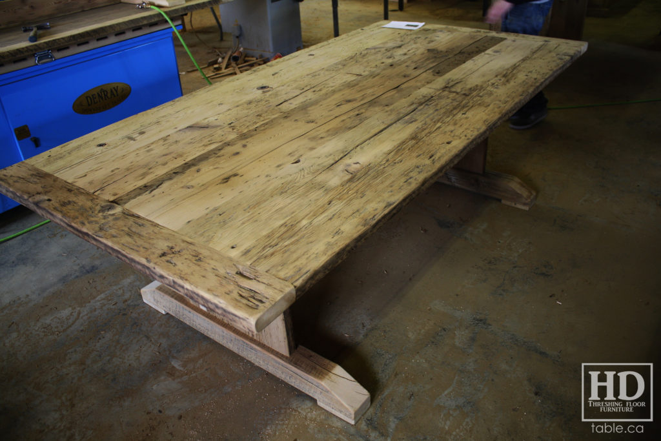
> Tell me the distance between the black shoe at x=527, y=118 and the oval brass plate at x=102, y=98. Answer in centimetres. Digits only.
202
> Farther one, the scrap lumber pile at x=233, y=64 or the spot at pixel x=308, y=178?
scrap lumber pile at x=233, y=64
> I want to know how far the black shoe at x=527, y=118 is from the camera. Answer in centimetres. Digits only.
350
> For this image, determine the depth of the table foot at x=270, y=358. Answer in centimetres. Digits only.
222
